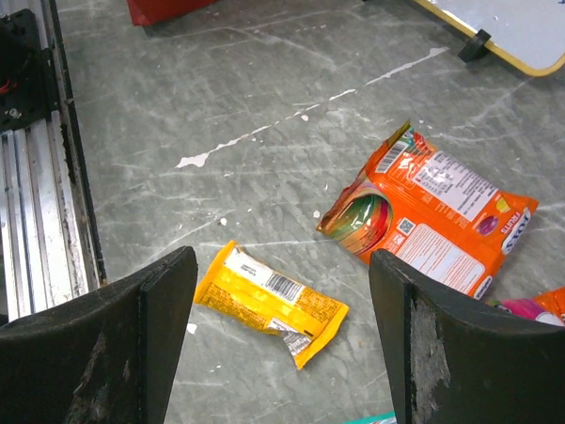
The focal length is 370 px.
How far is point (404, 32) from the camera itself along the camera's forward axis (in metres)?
0.416

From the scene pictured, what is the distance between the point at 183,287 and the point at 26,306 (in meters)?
0.353

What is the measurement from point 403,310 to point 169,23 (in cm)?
51.1

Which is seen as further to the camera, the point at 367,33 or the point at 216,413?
the point at 367,33

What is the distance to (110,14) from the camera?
0.521 metres

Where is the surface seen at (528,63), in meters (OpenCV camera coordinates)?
(0.238, -0.143, 0.343)

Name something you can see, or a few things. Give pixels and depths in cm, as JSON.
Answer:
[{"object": "orange packet", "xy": [431, 213], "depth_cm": 30.6}, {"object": "desk", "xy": [177, 110], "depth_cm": 44.0}, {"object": "yellow pack", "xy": [271, 303], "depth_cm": 32.0}]

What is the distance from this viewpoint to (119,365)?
3.29 inches

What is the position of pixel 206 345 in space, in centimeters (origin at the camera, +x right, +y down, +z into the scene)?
(-7.0, 12.3, 34.2)

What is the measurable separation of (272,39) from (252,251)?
263mm

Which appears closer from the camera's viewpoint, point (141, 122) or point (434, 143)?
point (434, 143)

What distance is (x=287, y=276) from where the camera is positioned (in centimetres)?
33.6

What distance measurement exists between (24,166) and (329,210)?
14.74 inches

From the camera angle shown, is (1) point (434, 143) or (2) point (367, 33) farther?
(2) point (367, 33)

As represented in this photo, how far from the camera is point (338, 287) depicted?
0.336m

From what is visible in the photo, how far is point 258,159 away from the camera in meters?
0.397

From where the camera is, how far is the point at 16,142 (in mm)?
471

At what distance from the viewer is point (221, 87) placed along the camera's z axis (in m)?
0.439
